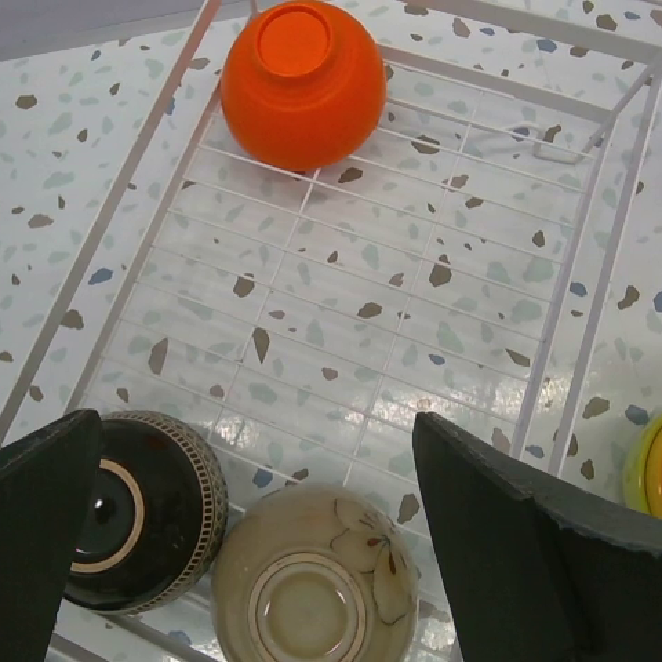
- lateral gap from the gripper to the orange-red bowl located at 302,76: 19mm to the right.
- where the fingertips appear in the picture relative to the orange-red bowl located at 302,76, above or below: Below.
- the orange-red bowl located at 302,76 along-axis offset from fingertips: 237mm.
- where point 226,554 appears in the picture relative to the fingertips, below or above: Below.
